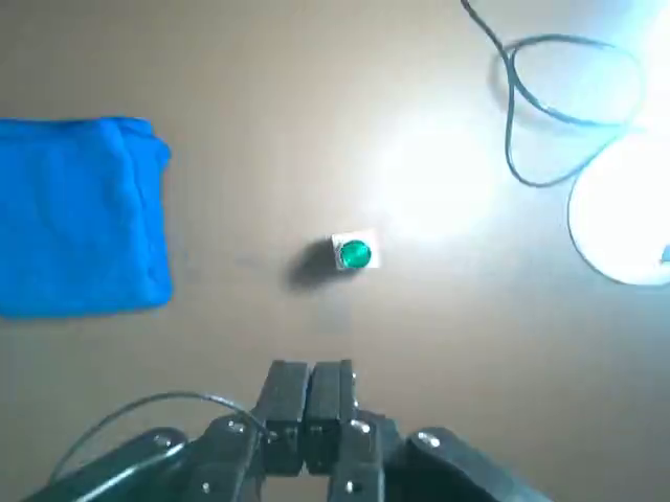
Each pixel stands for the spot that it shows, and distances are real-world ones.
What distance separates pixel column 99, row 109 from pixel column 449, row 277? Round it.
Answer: The 3D distance between pixel column 99, row 109 and pixel column 449, row 277 comes to 0.37 m.
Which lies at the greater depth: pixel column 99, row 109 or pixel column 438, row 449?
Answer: Checking pixel column 99, row 109 against pixel column 438, row 449, the farther from the camera turns out to be pixel column 99, row 109.
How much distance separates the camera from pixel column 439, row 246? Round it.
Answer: The camera is separated from pixel column 439, row 246 by 0.39 m.
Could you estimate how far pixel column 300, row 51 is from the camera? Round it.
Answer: In camera coordinates, pixel column 300, row 51 has a depth of 0.37 m.
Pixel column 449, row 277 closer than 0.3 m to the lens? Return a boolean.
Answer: False
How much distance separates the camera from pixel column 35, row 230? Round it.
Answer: The distance from the camera to pixel column 35, row 230 comes out to 0.37 m.
